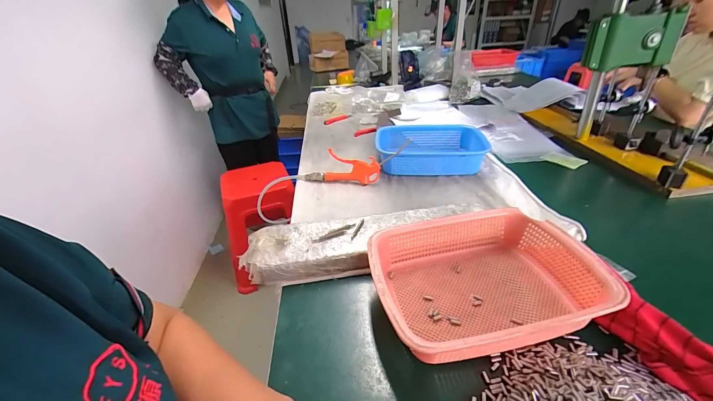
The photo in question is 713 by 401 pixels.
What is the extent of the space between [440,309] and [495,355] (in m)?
0.089

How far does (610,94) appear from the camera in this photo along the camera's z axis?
87.3 centimetres

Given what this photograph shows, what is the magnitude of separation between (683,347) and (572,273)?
0.418ft

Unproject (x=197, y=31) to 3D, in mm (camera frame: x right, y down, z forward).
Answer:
(-636, -676, 1228)

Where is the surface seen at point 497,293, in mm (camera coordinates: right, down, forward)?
(214, 141, 467)

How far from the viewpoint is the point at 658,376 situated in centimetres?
35.0

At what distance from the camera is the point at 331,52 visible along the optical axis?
2216 millimetres

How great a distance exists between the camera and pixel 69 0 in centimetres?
109.2

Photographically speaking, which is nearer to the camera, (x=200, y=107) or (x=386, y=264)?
(x=386, y=264)

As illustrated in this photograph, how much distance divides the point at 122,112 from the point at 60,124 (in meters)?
0.222

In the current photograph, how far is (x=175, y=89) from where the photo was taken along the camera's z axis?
4.281ft

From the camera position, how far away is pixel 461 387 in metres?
0.360

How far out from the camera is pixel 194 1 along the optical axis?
1.171 m

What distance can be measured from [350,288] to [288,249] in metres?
0.122

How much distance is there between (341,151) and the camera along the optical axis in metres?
0.953

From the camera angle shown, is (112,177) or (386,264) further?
(112,177)

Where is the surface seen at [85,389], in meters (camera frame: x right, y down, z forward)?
(-0.156, 0.108, 0.177)

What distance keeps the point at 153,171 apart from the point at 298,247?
127.5cm

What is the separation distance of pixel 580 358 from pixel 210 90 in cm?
148.6

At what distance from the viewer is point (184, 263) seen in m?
1.563

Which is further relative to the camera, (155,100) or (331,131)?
(155,100)

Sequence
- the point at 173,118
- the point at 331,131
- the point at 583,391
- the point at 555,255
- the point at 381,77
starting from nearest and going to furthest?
the point at 583,391 < the point at 555,255 < the point at 331,131 < the point at 173,118 < the point at 381,77

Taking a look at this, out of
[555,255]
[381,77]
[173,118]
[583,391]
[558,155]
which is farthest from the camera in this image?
[381,77]
